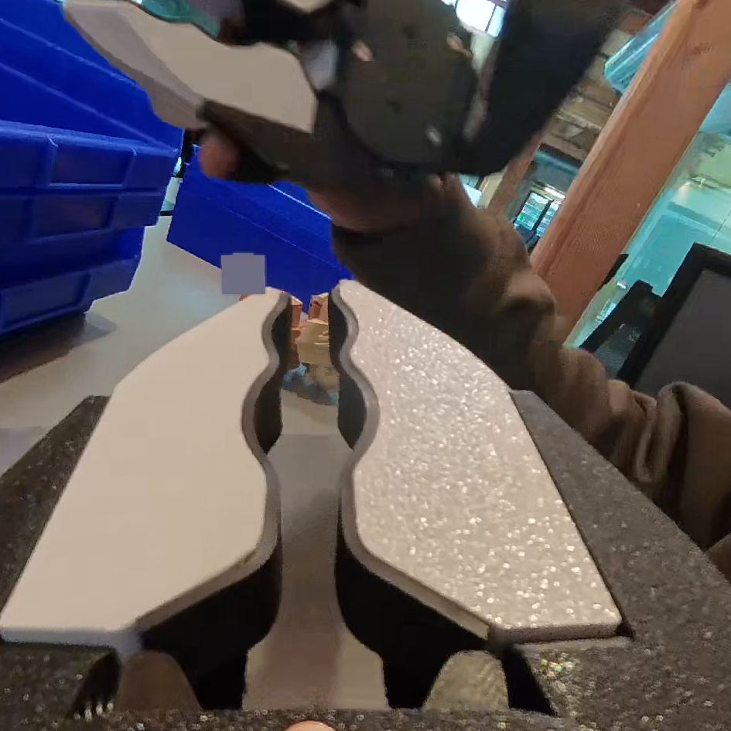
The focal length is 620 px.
Operator: What is the distance between the camera and the spot at (x=590, y=254) in inches? Round it.
Robot: 67 inches
Operator: The spot at (x=684, y=142) from the spot at (x=597, y=483), distance in inches? Round it.
Robot: 71 inches
Operator: How far into the scene is the spot at (x=684, y=142), counting from the camera in inches? Round it.
Robot: 63 inches
Operator: The spot at (x=139, y=468) from the spot at (x=590, y=254), distance in inches? Round it.
Robot: 69 inches
Operator: i need the depth for the spot at (x=139, y=468)
I need it in inches. Round it.
Robot: 3 inches
Operator: Depth estimate for the spot at (x=662, y=233), please. I need it in inches. Round it.
Robot: 196 inches
